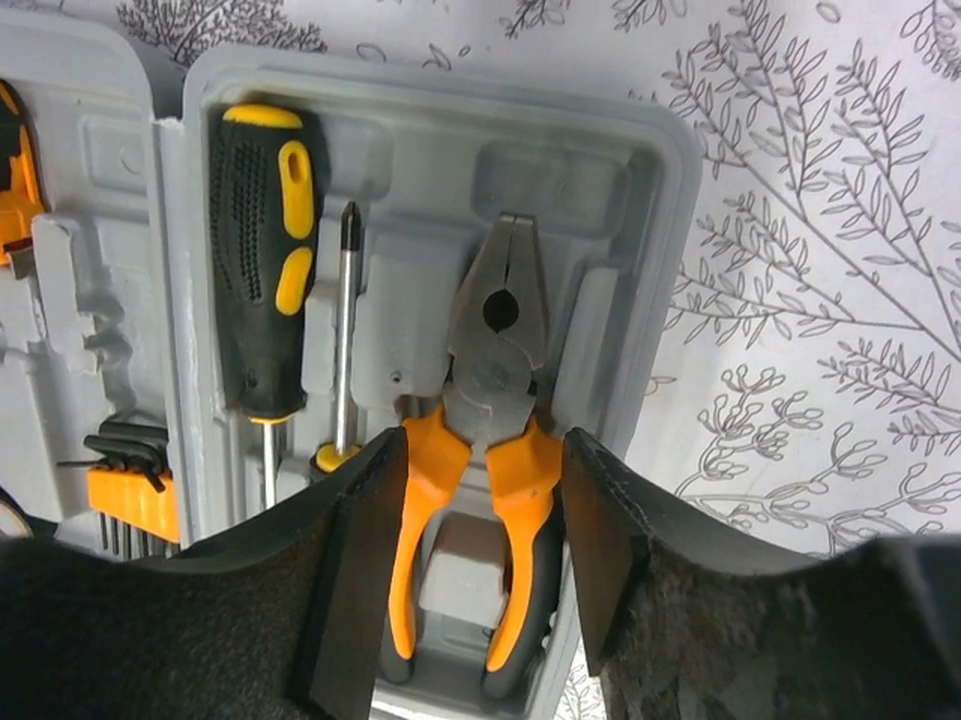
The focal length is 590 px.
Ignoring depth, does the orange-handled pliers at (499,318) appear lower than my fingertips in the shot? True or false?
false

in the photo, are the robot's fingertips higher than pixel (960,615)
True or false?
true

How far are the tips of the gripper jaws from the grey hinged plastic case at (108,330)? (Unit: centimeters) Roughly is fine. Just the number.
13

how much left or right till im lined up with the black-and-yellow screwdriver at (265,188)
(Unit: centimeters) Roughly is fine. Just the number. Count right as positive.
-5

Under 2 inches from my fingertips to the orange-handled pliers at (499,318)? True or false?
true

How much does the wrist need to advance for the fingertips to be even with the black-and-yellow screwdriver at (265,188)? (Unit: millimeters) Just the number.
39

